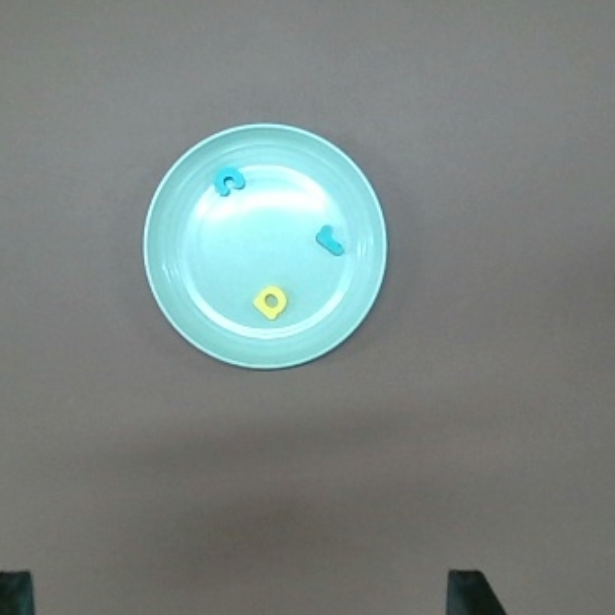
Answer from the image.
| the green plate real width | 19.5 cm. |
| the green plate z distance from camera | 58.3 cm. |
